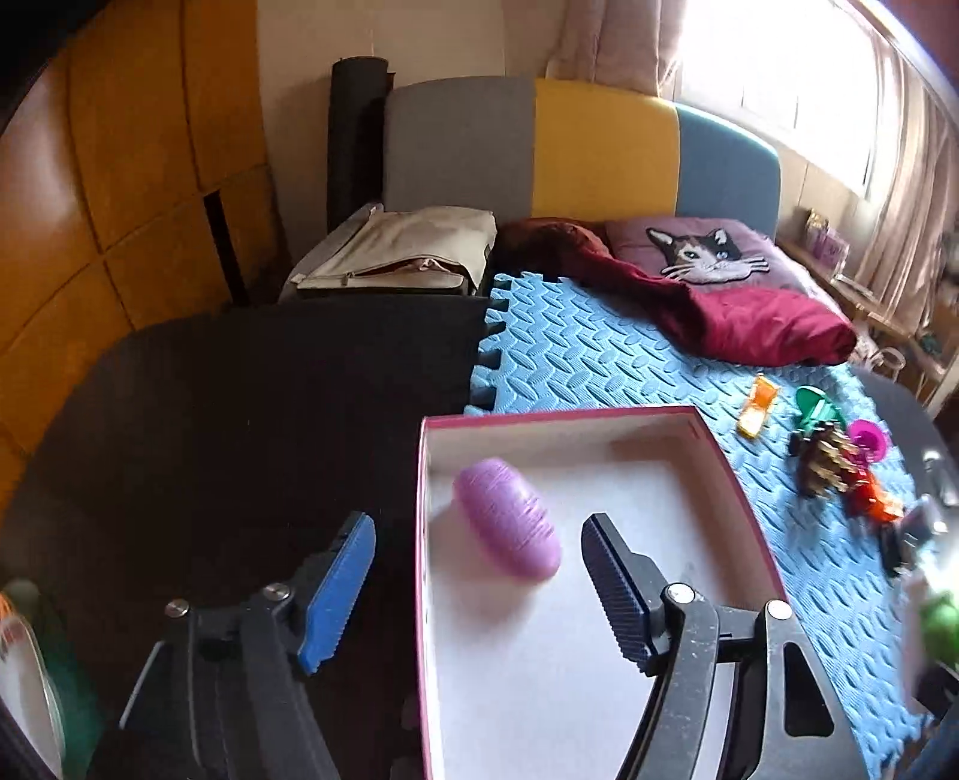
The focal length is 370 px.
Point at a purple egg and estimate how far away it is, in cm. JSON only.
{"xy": [504, 510], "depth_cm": 17.5}
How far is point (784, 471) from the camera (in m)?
0.221
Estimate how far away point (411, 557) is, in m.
0.201
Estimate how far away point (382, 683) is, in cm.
14.8
